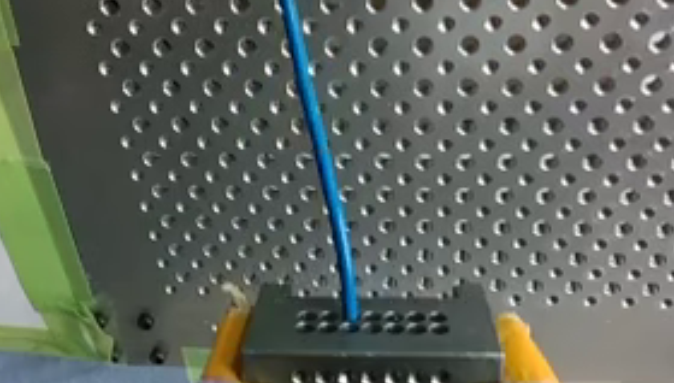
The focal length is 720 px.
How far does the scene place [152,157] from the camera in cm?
38.2

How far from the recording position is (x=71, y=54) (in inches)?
13.80

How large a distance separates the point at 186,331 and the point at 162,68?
17.6cm

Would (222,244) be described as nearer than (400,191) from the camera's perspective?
No

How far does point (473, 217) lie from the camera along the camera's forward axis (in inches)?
14.63

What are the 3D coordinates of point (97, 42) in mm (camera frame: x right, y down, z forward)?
(-111, -69, 345)

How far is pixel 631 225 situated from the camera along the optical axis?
14.23 inches

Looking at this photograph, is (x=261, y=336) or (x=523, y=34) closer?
(x=261, y=336)

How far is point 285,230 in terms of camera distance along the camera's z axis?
1.288ft

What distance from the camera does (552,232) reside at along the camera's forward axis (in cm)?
37.0

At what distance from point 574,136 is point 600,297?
0.104m

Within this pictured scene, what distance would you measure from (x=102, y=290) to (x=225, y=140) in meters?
0.140

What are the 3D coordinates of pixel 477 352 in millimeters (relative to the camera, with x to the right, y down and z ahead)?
(22, 25, 109)

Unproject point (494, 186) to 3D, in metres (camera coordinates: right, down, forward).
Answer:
(0.079, -0.002, 0.359)

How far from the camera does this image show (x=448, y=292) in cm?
40.4

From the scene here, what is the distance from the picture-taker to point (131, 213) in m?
0.401

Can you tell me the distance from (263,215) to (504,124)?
135mm

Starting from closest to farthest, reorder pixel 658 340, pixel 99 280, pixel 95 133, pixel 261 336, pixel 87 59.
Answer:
pixel 261 336
pixel 87 59
pixel 95 133
pixel 658 340
pixel 99 280

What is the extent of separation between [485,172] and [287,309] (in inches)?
9.84

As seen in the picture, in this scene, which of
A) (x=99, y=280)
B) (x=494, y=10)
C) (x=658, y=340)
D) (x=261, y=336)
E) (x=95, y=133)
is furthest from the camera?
(x=99, y=280)

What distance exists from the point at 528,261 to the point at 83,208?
0.800 feet

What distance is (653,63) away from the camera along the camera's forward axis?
0.314 m

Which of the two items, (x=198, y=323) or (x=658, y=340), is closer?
(x=658, y=340)
